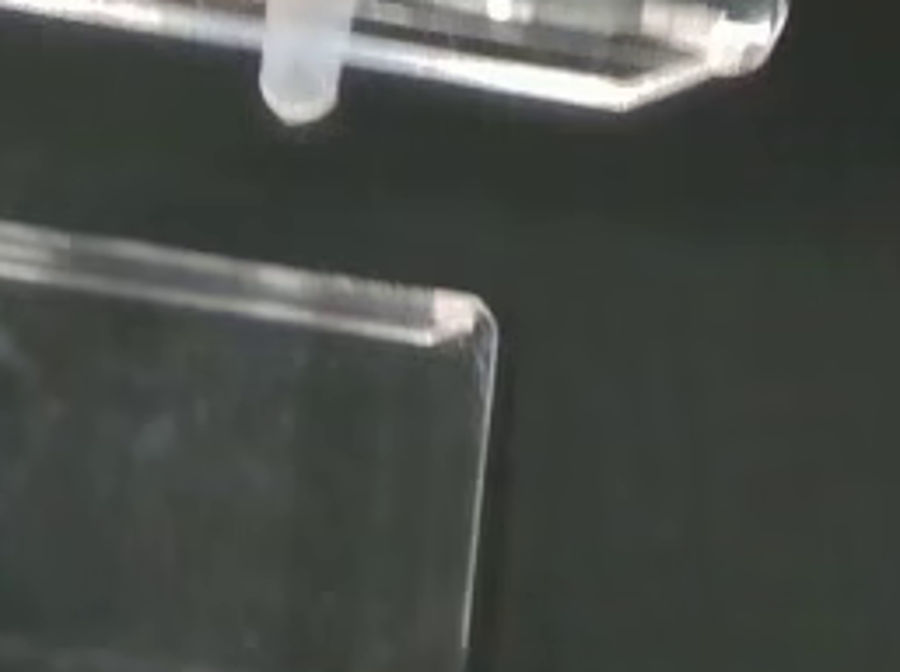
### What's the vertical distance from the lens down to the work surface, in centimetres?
Approx. 33.4 centimetres

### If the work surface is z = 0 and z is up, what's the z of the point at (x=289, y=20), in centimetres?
Approx. 17.9 centimetres

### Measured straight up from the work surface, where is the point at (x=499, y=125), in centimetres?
Approx. 0.0 centimetres

